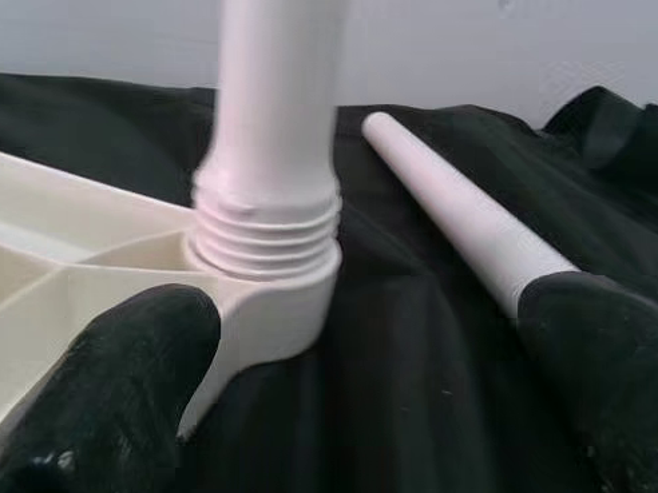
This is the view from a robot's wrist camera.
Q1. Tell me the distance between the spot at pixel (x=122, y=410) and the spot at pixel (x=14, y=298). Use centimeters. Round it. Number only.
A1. 8

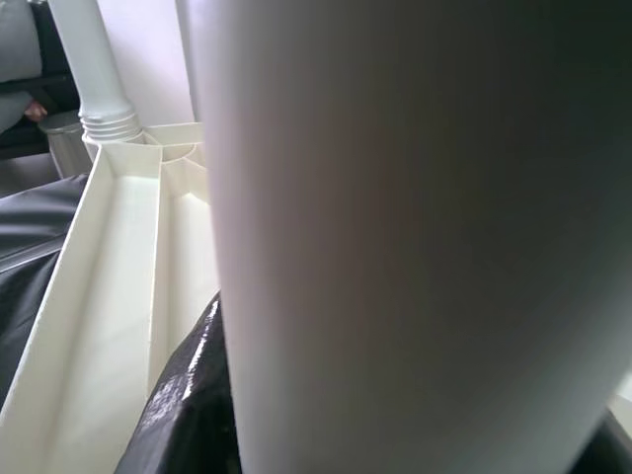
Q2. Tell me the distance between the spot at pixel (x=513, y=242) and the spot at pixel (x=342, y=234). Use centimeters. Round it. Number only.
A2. 3

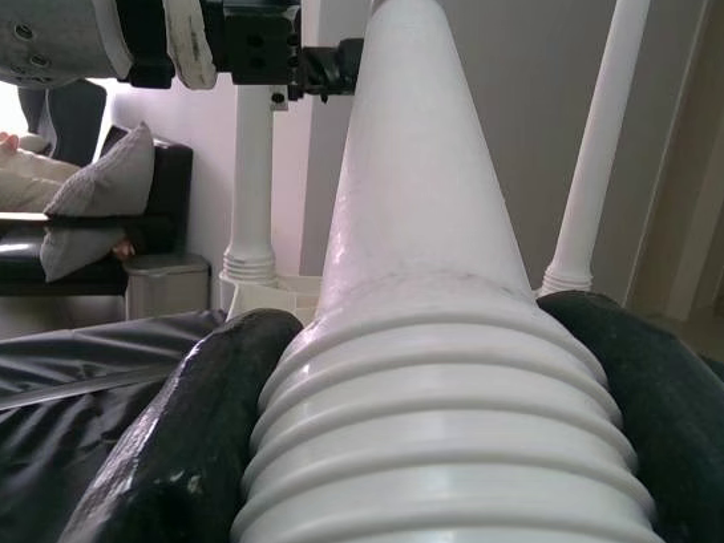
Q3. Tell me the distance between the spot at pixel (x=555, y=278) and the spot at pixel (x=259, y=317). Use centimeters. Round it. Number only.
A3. 55

